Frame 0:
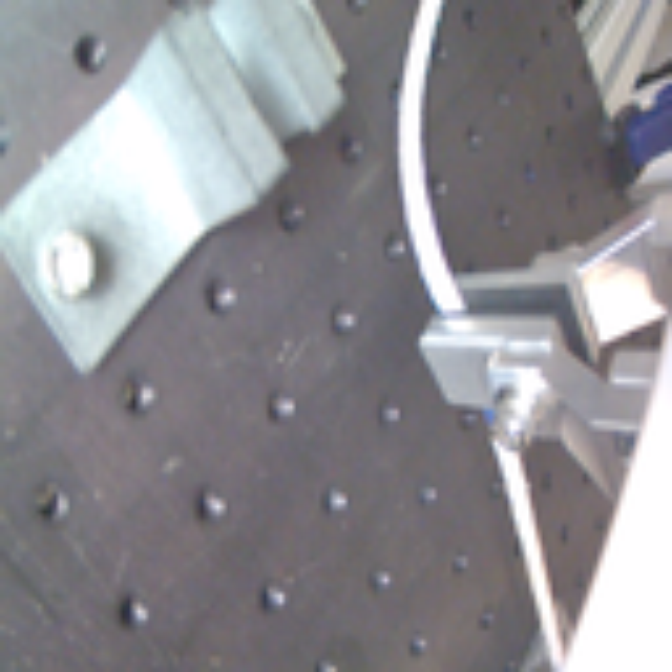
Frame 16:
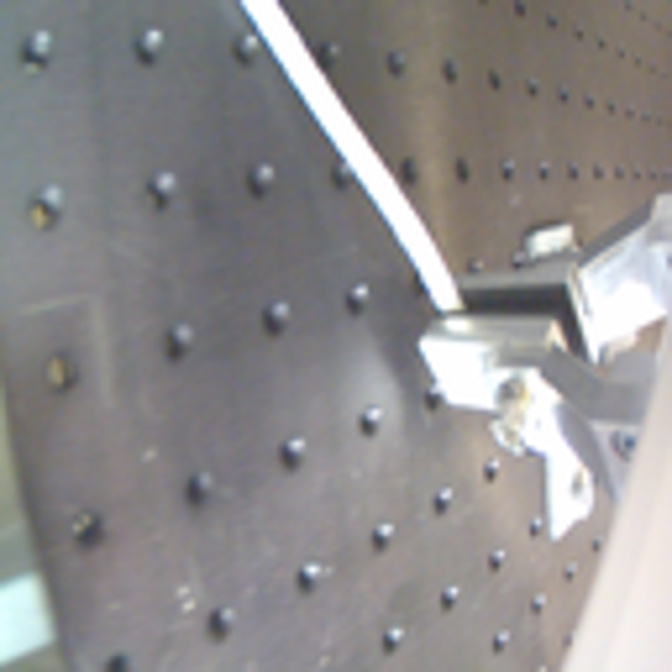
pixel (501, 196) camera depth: 17.7 cm
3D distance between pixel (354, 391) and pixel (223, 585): 4.8 cm
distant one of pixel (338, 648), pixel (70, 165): pixel (338, 648)
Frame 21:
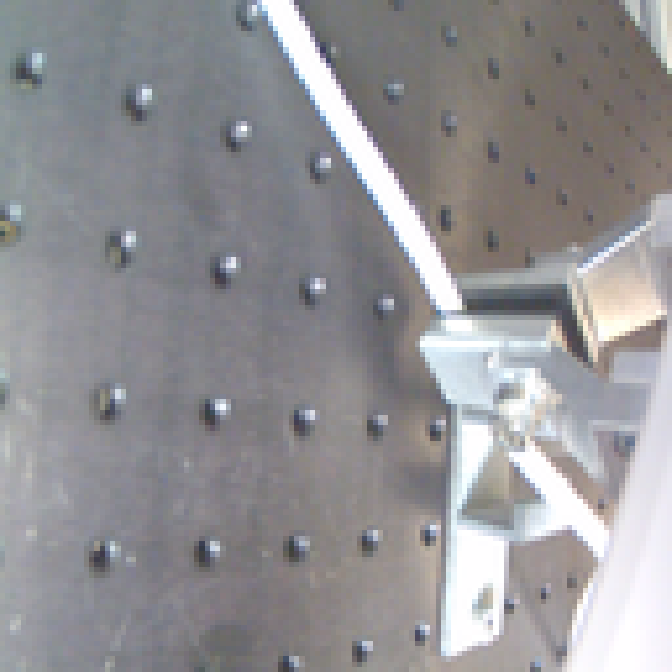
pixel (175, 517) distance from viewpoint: 11.5 cm
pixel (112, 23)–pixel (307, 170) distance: 5.4 cm
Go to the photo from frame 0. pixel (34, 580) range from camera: 9.1 cm
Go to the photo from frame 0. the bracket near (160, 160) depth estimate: 10.4 cm
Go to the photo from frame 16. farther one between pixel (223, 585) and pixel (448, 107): pixel (448, 107)
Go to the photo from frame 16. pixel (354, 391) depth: 13.9 cm
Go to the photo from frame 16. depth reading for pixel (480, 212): 17.0 cm
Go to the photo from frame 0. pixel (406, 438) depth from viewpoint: 14.8 cm
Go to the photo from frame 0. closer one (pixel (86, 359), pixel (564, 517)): pixel (86, 359)
